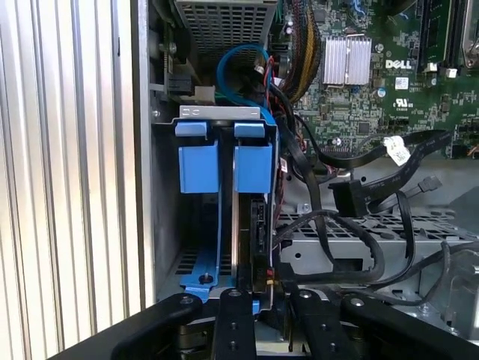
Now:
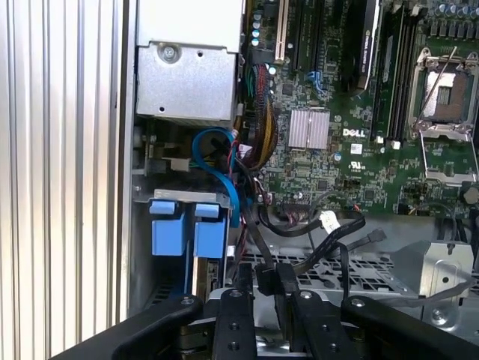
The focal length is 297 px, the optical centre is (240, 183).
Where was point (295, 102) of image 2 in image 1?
[328, 31]
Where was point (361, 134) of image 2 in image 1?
[406, 65]
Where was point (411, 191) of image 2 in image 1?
[468, 130]
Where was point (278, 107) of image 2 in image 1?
hidden
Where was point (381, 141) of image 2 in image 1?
[434, 68]
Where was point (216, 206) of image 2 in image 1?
[261, 125]
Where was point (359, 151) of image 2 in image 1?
[405, 85]
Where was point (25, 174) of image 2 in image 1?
[19, 137]
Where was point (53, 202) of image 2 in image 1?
[54, 168]
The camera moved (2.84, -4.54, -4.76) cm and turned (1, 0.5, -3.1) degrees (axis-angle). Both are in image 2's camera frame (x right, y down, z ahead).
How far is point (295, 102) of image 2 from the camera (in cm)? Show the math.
Same point in image 1: (328, 31)
Lens distortion: small
Without the rotation = (328, 31) rotated by (-1, -0.5, 3.1) degrees = (332, 43)
Disparity in y = 43 − 102 = -59 px
Pixels from centre = 43 − 183 = -140 px
Depth = (focal length × move down − pixels from centre × move ahead) / disparity = (297 × (-4.54) − (-140) × (-4.76)) / (-59) = (-1348.38 − 666.4) / (-59) = -2014.78 / (-59) = 34.1 cm
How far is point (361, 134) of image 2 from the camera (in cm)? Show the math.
Same point in image 1: (406, 65)
Lens distortion: small
Without the rotation = (406, 65) rotated by (-1, -0.5, 3.1) degrees = (407, 80)
Disparity in y = 80 − 134 = -54 px
Pixels from centre = 80 − 183 = -103 px
Depth = (focal length × move down − pixels from centre × move ahead) / disparity = (297 × (-4.54) − (-103) × (-4.76)) / (-54) = (-1348.38 − 490.28) / (-54) = -1838.66 / (-54) = 34.0 cm
